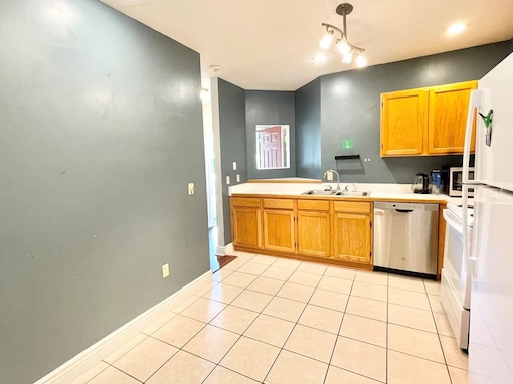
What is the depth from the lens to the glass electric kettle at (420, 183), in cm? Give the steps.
Edge pixels: (421, 172), (421, 194)
True size across the view ≈ 25.7 cm
Size in the image = 194 - 172 = 22 px
Focal length ≈ 250 px
Distance from the camera = focal length · true size / size in the image = 250 · 25.7 / 22 = 292.0 cm
